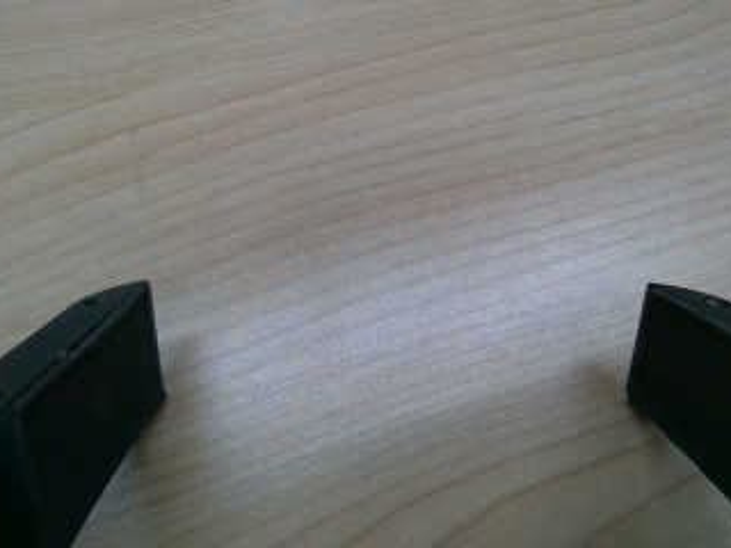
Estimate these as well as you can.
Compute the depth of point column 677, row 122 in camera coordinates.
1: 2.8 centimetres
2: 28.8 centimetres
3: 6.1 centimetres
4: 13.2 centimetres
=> 4
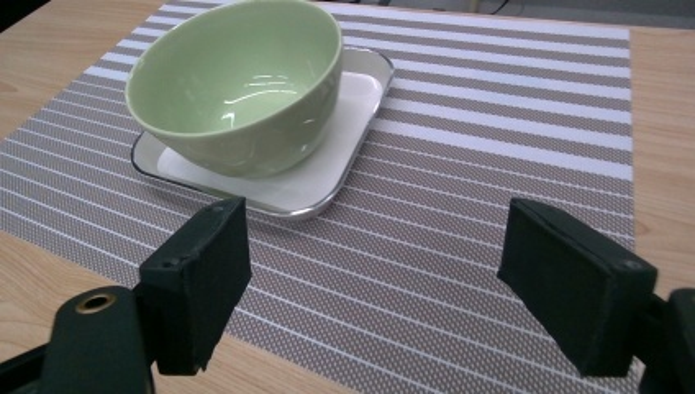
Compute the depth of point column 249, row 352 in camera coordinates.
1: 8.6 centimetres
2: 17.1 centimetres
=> 2
